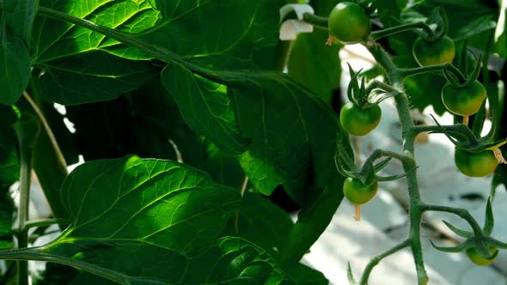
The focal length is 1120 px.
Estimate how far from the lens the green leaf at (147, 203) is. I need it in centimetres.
Maybe 63.2 cm.
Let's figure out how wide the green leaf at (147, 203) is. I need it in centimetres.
Maybe 4.7 cm.
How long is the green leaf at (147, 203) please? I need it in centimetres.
Somewhere around 9.9 cm.
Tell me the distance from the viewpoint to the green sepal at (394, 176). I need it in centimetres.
Looks like 56.7 cm.
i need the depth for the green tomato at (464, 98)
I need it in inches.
Roughly 23.9 in from the viewpoint.
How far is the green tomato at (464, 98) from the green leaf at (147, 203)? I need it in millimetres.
approx 186 mm
